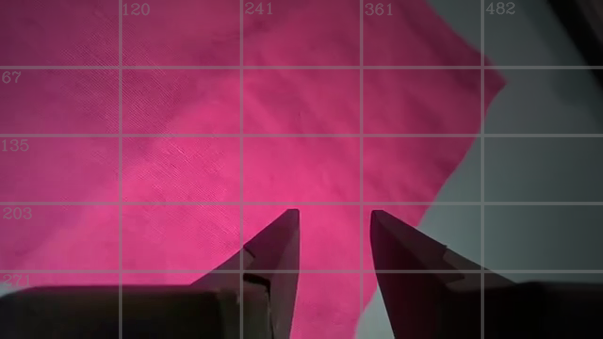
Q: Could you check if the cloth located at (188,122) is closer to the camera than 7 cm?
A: No.
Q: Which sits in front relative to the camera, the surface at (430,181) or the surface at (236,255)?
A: The surface at (236,255).
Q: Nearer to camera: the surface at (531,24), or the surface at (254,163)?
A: The surface at (254,163).
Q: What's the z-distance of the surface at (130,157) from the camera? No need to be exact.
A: 11 cm.
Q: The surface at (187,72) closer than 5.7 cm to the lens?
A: No.
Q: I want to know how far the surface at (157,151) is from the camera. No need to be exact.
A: 12 cm.
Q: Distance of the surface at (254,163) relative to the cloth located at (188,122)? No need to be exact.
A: 3 cm.
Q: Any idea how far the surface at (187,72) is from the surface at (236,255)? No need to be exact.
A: 9 cm.
